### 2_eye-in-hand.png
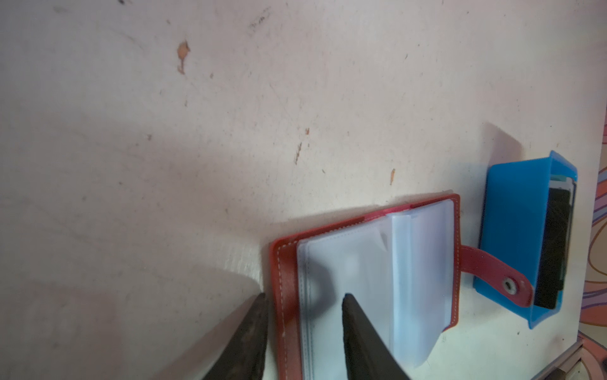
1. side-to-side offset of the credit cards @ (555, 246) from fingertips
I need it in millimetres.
right 210mm
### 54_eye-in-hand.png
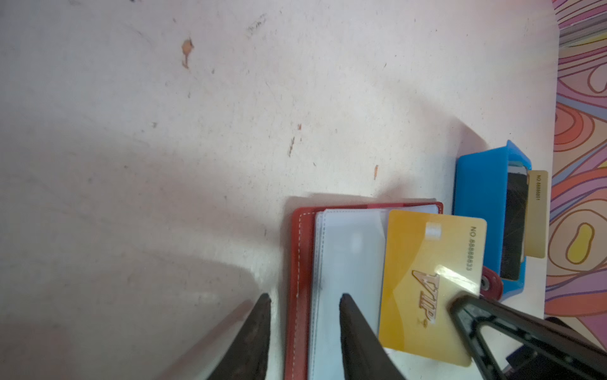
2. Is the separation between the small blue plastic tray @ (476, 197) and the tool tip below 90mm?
nope
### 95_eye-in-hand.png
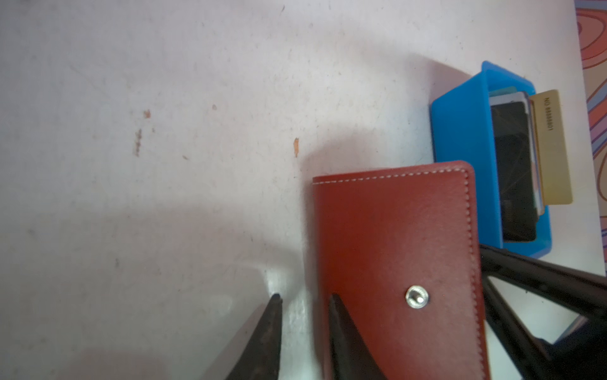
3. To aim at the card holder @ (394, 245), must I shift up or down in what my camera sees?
up
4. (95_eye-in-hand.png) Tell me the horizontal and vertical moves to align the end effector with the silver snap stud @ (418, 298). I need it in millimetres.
right 49mm, then up 7mm
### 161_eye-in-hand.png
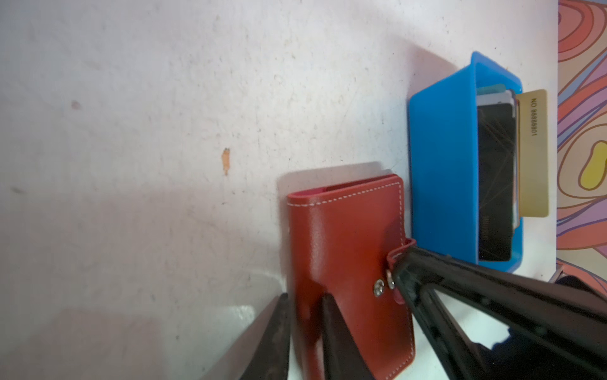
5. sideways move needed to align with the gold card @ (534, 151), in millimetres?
right 168mm
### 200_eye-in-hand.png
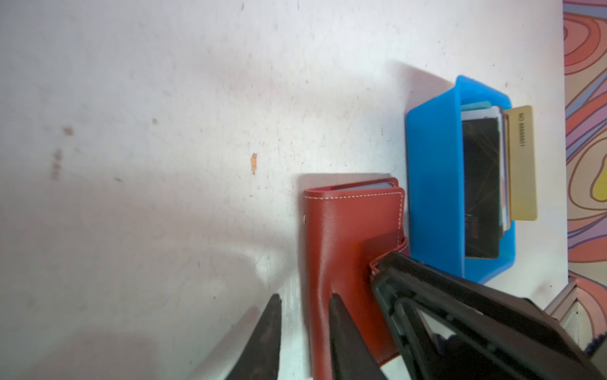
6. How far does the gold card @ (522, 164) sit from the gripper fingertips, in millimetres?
202mm
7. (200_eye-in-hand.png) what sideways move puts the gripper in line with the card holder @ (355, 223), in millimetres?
right 29mm
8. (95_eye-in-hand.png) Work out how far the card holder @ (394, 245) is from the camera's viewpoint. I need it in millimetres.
94mm
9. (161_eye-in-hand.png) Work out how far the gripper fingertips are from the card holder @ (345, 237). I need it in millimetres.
35mm
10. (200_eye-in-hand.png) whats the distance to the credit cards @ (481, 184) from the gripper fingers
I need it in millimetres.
148mm
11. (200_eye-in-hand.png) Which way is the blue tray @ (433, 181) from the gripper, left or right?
right
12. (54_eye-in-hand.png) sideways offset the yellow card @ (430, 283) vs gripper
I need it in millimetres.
right 78mm
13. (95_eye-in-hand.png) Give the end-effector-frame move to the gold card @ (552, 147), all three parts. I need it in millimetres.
right 199mm, then up 38mm, then forward 100mm
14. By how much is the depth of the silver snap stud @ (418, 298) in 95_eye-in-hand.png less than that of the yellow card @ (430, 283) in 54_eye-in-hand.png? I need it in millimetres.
39mm
